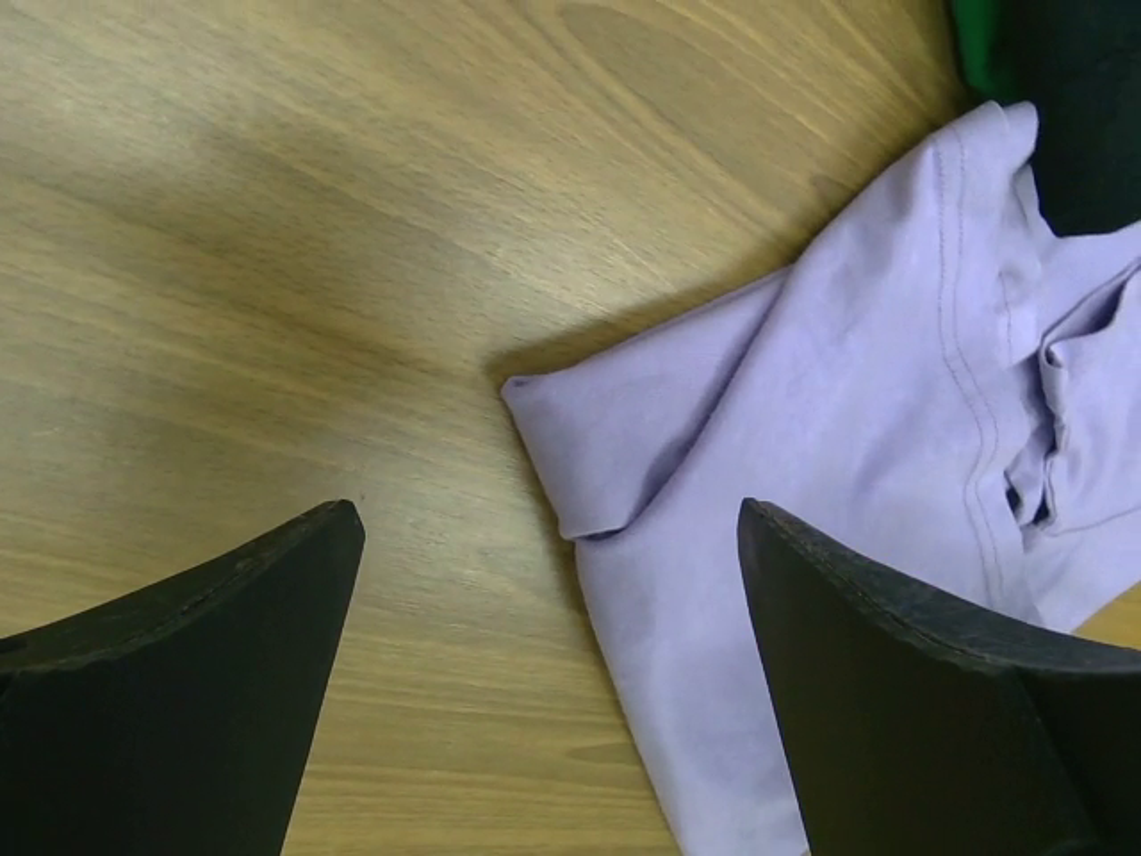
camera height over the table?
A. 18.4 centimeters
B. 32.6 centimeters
A.
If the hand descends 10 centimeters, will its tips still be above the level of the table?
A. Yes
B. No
B.
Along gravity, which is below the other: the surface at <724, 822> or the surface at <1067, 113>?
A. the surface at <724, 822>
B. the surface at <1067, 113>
A.
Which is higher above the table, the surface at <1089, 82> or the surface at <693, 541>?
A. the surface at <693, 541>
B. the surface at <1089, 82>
B.
